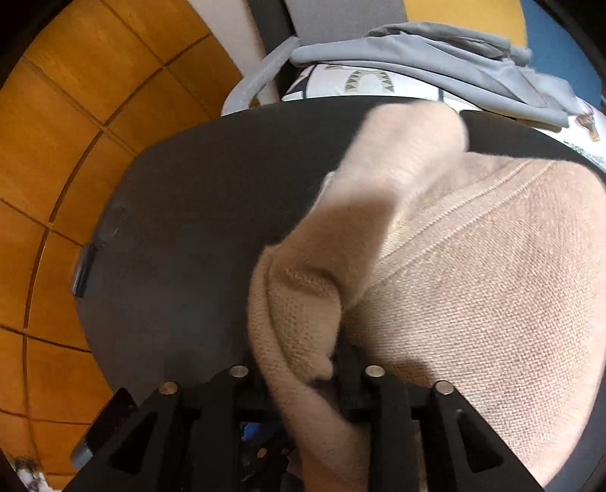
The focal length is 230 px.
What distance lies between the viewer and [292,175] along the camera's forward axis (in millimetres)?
236

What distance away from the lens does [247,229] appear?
22.7 centimetres

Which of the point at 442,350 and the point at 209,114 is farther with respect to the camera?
the point at 209,114

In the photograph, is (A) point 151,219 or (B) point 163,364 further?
(A) point 151,219

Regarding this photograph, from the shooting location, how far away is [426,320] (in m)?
0.109

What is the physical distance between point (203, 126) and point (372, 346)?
0.499 meters

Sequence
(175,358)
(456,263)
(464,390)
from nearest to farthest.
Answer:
1. (464,390)
2. (456,263)
3. (175,358)

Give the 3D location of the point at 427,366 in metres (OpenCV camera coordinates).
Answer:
(0.064, 0.051, 0.099)

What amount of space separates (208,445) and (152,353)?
0.248m

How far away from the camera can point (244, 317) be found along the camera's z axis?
0.632 ft

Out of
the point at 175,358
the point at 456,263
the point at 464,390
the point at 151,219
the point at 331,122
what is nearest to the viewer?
the point at 464,390

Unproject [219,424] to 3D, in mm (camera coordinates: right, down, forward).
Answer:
(-23, 43, 50)

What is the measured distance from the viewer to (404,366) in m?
0.105

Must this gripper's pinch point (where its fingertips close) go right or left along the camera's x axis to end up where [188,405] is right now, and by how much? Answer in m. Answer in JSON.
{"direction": "left", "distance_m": 0.038}

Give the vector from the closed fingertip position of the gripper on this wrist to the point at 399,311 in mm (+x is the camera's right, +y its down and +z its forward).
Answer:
(52, -11, -10)

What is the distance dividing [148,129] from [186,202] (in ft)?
2.274

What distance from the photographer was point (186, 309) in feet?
0.731

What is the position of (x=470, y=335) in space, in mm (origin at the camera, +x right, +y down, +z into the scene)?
(86, 36, 92)

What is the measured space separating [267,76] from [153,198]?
1.406ft

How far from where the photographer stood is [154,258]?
11.09 inches

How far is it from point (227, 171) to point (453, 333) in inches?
11.84

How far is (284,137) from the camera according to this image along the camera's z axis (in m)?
0.269

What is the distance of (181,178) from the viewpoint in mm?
334

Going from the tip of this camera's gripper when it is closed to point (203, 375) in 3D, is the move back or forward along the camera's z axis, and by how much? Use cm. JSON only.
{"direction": "forward", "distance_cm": 5.9}

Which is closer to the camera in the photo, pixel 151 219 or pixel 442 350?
pixel 442 350

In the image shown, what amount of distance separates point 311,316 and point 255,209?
16.7cm

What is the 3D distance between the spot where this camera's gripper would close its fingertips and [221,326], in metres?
0.103
